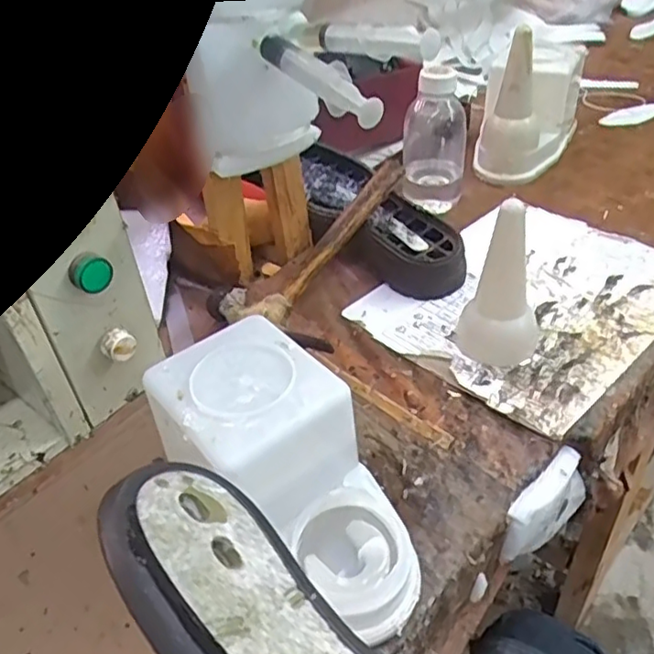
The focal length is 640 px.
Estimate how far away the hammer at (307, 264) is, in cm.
63.5
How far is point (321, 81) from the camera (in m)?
0.446
